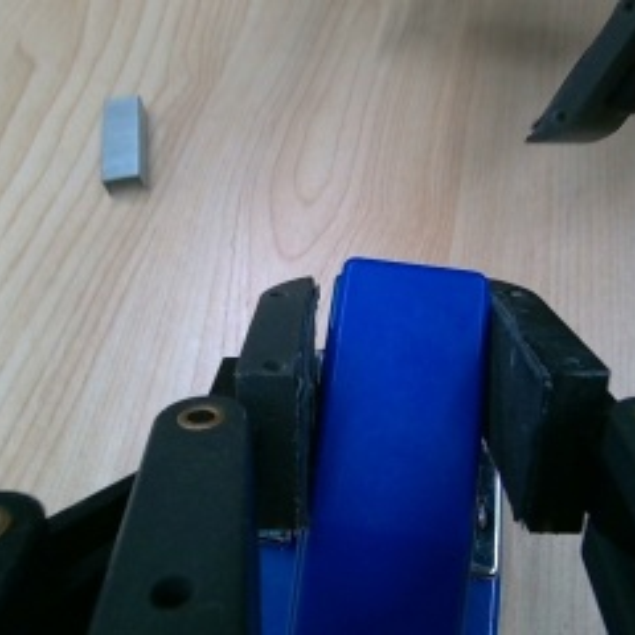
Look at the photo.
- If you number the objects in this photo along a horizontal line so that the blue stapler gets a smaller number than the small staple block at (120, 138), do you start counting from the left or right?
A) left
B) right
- B) right
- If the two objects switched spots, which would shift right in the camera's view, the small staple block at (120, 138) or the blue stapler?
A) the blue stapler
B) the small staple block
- B) the small staple block
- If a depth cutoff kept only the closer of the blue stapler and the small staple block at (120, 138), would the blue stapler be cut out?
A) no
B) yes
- A) no
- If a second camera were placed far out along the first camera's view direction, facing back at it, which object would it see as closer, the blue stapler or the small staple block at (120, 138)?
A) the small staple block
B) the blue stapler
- A) the small staple block
